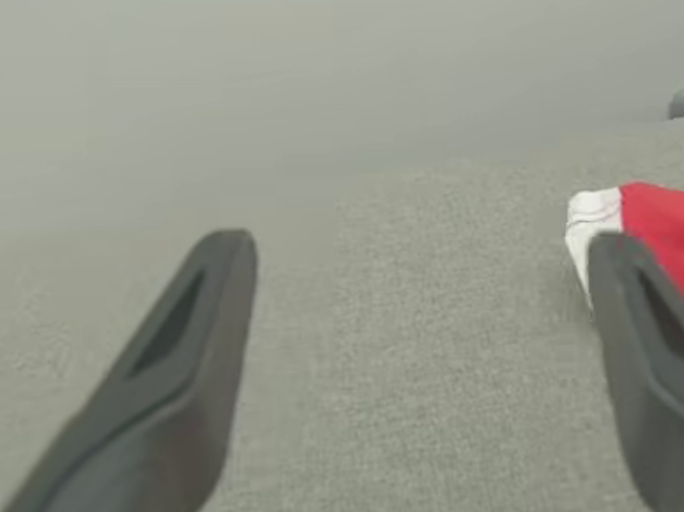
Question: Say the depth of the spot at (117,89). (Unit: inches) No need to be exact. Number only.
Answer: 30

Question: Say the depth of the spot at (442,85). (Unit: inches) No need to be exact. Number only.
Answer: 30

Question: Say the depth of the spot at (317,260). (Unit: inches) No need to be exact. Number only.
Answer: 16

Question: Say the depth of the spot at (375,279). (Unit: inches) No need to be exact. Number only.
Answer: 15

